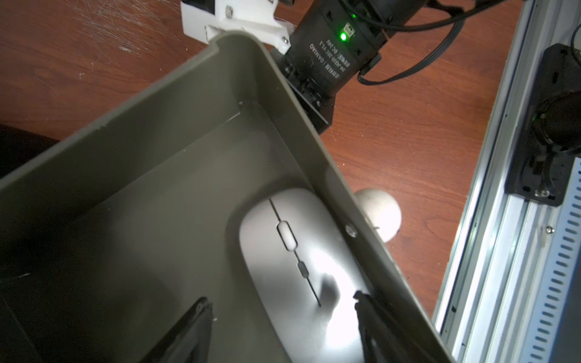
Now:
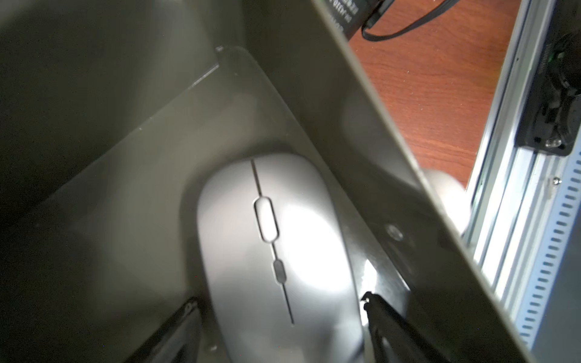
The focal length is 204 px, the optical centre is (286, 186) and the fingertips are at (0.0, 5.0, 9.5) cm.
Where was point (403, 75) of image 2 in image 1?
[397, 123]
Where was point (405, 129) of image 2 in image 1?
[398, 169]
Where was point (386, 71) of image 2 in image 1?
[382, 119]
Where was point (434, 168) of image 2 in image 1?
[426, 206]
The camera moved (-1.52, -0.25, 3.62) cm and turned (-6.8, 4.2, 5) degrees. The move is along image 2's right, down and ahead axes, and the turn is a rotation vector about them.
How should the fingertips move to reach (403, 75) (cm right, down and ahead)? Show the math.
Same point in image 1: (397, 123)
Lens distortion: small
Corrected for the turn = (397, 123) rotated by (6.8, -4.2, -5) degrees = (376, 89)
Disparity in x = 376 - 403 = -27 px
Pixels from centre = 376 - 286 = 90 px
Depth = (focal length * move right - pixels from centre * move ahead) / disparity = (204 * (-1.52) - 90 * 3.62) / (-27) = (-310.08 - 325.8) / (-27) = -635.88 / (-27) = 23.6 cm
Right of the camera ~ 13.6 cm
Down from the camera ~ -12.1 cm
Offset = (right, down, depth) - fingertips = (13.6, -12.1, 23.6) - (0.0, 5.0, 9.5) = (13.6, -17.1, 14.1) cm
Between the fingers? no
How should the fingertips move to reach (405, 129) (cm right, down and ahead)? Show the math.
Same point in image 1: (398, 169)
Lens distortion: small
Corrected for the turn = (398, 169) rotated by (6.8, -4.2, -5) degrees = (378, 136)
Disparity in x = 378 - 405 = -27 px
Pixels from centre = 378 - 286 = 92 px
Depth = (focal length * move right - pixels from centre * move ahead) / disparity = (204 * (-1.52) - 92 * 3.62) / (-27) = (-310.08 - 333.04) / (-27) = -643.12 / (-27) = 23.8 cm
Right of the camera ~ 13.9 cm
Down from the camera ~ -6.3 cm
Offset = (right, down, depth) - fingertips = (13.9, -6.3, 23.8) - (0.0, 5.0, 9.5) = (13.9, -11.3, 14.3) cm
Between the fingers? no
